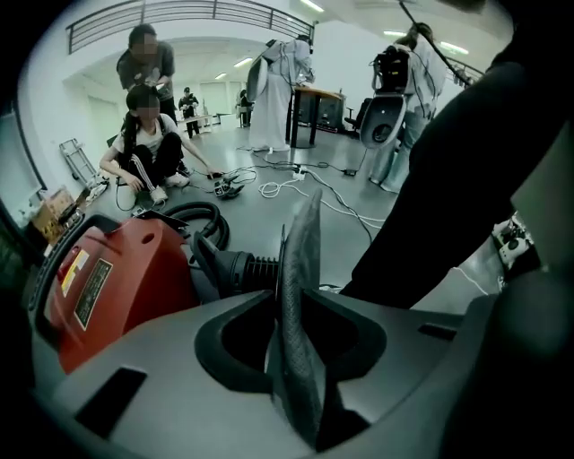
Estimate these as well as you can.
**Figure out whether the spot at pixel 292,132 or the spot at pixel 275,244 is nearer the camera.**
spot at pixel 275,244

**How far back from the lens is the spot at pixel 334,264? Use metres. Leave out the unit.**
0.568

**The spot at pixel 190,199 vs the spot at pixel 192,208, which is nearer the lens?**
spot at pixel 192,208

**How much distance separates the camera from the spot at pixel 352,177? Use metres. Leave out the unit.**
1.208

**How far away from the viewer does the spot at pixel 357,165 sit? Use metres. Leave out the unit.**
1.489

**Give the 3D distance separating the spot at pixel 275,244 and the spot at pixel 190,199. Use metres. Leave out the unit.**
0.720

